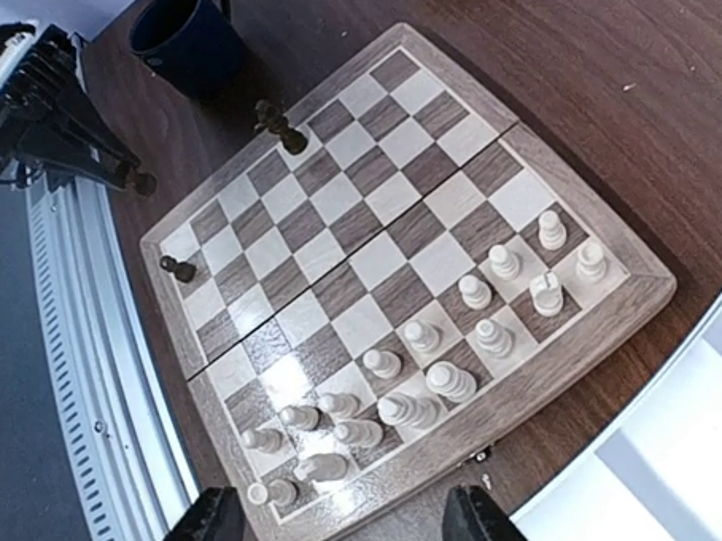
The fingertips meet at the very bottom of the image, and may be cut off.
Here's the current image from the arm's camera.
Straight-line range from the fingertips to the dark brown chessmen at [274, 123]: 30.7 cm.
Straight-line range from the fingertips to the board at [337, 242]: 26.4 cm.
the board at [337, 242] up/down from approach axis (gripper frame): Down by 6.4 cm.
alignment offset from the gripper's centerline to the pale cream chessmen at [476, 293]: Right by 7.3 cm, then down by 5.7 cm.
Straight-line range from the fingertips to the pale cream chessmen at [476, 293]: 20.1 cm.
